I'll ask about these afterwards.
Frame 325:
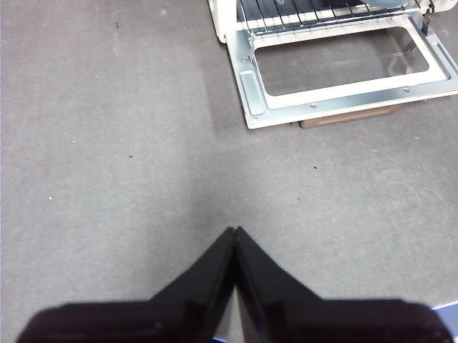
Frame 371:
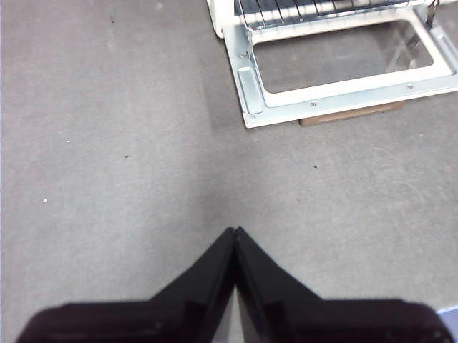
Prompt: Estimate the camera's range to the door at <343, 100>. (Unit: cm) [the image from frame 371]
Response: 38.5

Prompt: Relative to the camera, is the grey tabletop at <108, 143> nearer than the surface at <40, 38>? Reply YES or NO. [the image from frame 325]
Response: YES

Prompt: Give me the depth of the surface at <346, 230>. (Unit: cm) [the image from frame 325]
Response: 37.5

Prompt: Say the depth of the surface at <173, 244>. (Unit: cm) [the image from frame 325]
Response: 36.9

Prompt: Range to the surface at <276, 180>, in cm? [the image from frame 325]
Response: 40.3

